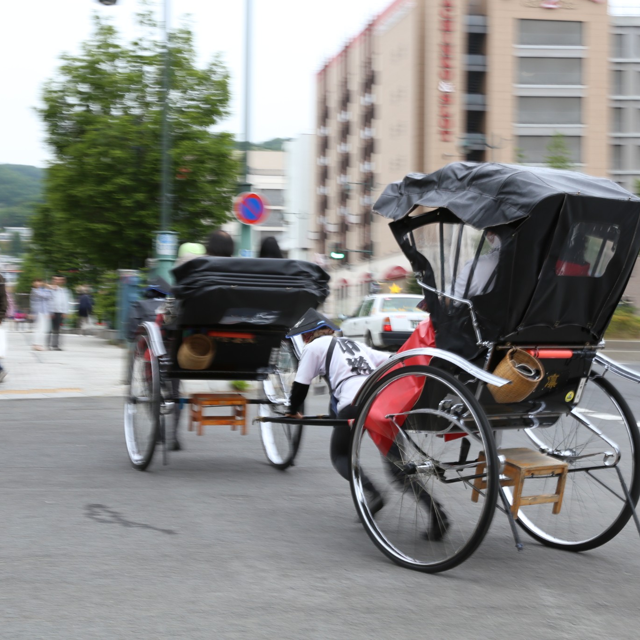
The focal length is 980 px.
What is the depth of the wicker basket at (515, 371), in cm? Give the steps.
Endpoints: (531, 354), (497, 402)
Actual span ≈ 28.2 cm
Span in pixels = √((531 - 497)² + (402 - 354)²) = 59 px
Depth = focal length × actual span / span in pixels = 980 × 28.2 / 59 = 468.4 cm
